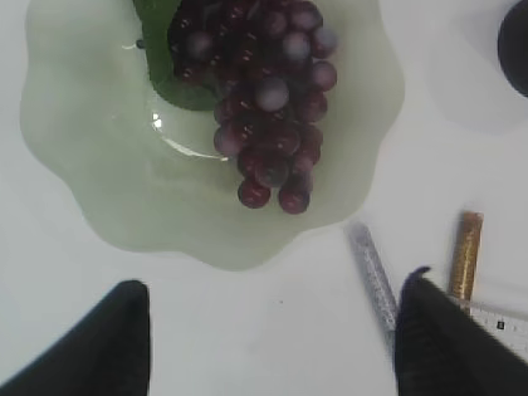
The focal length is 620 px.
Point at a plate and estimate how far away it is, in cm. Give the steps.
Position in the image: (152, 186)
Endpoints: (28, 69), (402, 94)
Apparent span = √((402 − 28)² + (94 − 69)²) = 375 px
Real span ≈ 21.3 cm
Depth = focal length × real span ÷ apparent span = 620 × 21.3 ÷ 375 = 35.2 cm
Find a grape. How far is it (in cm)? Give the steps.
Position in the image: (253, 194)
Endpoints: (239, 187), (266, 202)
Apparent span = √((266 − 239)² + (202 − 187)²) = 31 px
Real span ≈ 1.7 cm
Depth = focal length × real span ÷ apparent span = 620 × 1.7 ÷ 31 = 34.0 cm
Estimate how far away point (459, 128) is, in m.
0.421
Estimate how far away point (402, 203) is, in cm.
41.3
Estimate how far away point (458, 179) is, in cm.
41.8
